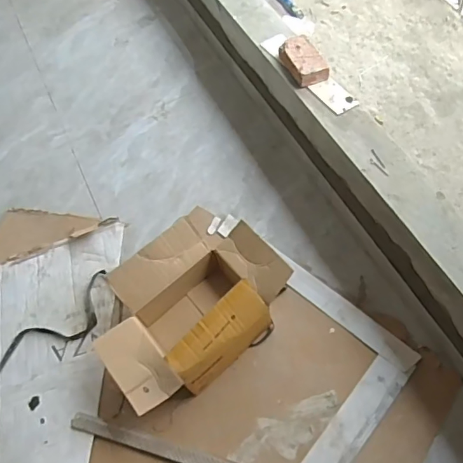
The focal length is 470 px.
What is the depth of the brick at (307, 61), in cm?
157.2
